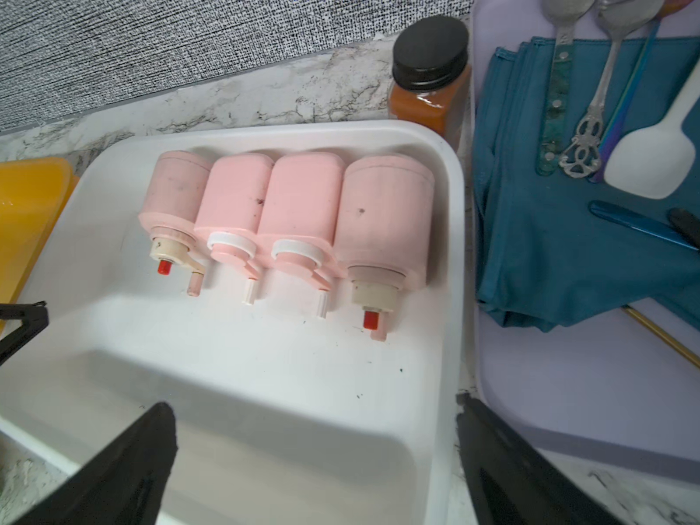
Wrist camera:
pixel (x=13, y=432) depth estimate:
19.2 centimetres
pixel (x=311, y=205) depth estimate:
18.8 centimetres
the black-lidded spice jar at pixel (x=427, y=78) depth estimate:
18.1 centimetres
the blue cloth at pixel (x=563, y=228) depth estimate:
21.0 centimetres
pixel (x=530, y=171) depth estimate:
24.6 centimetres
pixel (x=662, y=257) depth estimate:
20.3 centimetres
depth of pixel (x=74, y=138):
43.9 centimetres
